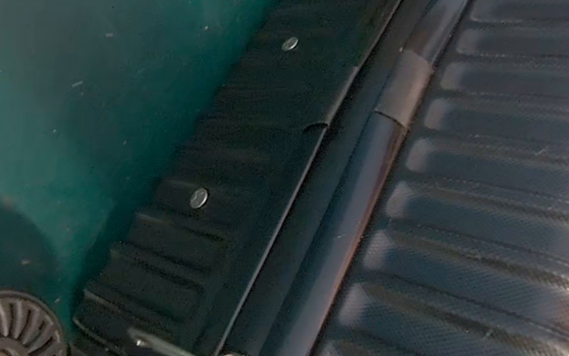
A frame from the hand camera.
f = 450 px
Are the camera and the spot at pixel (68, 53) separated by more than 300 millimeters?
Nope
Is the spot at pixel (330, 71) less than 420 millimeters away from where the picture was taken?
Yep
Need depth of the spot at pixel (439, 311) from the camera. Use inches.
From where the picture was taken, the spot at pixel (439, 311) is about 5.5 inches away.
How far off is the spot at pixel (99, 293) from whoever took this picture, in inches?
The spot at pixel (99, 293) lies at roughly 8.0 inches from the camera.
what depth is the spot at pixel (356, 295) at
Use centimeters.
The spot at pixel (356, 295) has a depth from the camera of 15.3 centimeters.
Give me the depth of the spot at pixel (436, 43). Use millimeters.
Looking through the camera, the spot at pixel (436, 43) is about 183 millimeters away.
